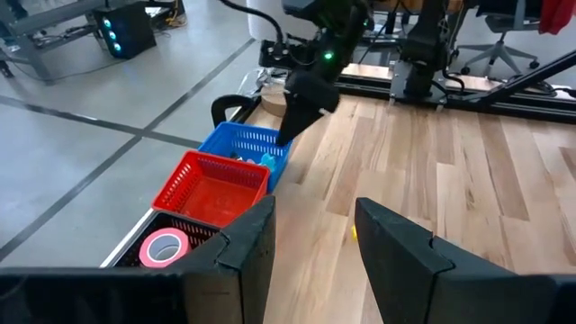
closer one? point <154, 27> / point <349, 118>
point <349, 118>

By how much does the camera's distance to point <351, 189> exceed its distance to point <445, 246>?
436 millimeters

What's farther from the viewpoint: point <296, 172> or point <436, 111>?
point <436, 111>

How far off is point <302, 175> from whoever took this picture?
534 millimeters

